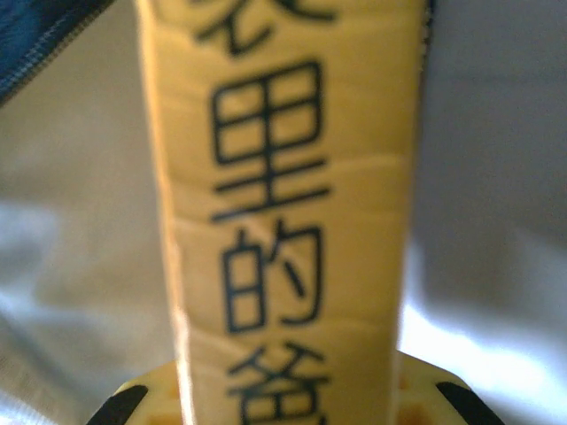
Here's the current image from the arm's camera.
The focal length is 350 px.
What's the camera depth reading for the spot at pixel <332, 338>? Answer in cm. The camera's distance to the spot at pixel <332, 338> comes out to 5 centimetres.
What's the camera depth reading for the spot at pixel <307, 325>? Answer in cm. The camera's distance to the spot at pixel <307, 325> comes out to 5 centimetres.
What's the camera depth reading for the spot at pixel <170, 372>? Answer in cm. The camera's distance to the spot at pixel <170, 372> comes out to 7 centimetres.
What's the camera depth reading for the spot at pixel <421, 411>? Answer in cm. The camera's distance to the spot at pixel <421, 411> comes out to 6 centimetres.
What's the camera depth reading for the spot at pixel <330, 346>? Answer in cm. The camera's distance to the spot at pixel <330, 346> comes out to 5 centimetres.
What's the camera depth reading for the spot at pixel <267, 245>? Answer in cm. The camera's distance to the spot at pixel <267, 245> comes out to 5 centimetres.
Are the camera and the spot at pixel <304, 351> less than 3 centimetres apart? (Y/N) N
